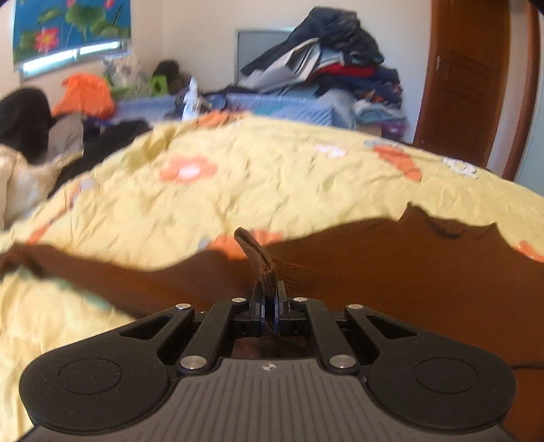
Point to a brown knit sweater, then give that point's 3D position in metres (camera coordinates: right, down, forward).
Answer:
(408, 272), at (0.136, 0.045, 0.220)

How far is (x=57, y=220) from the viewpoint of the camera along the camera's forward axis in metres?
0.271

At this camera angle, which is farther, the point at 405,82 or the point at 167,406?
the point at 405,82

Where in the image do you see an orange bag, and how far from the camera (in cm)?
[85,95], 86.3 cm

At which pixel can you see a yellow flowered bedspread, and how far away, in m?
(272, 183), 0.349 m

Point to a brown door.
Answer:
(469, 81)

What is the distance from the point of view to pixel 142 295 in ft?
0.590

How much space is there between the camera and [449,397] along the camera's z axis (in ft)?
0.121

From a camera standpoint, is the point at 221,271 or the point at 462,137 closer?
the point at 221,271

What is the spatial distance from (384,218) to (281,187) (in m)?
0.142

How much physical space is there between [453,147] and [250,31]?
221.7 cm

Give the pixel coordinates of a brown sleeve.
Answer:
[261, 261]

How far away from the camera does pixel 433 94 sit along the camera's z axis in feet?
5.615

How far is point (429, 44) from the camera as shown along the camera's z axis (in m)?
1.464

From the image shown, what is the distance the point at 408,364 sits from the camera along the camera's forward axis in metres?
0.053

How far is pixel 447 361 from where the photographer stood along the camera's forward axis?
0.049m

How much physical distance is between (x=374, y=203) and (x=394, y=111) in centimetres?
178.8

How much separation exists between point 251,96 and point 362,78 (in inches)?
45.48

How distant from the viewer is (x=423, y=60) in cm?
157.6

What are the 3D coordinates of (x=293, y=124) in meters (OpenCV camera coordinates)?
(0.062, -0.256, 0.601)

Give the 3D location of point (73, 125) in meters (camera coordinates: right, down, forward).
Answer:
(-0.600, -0.309, 0.564)
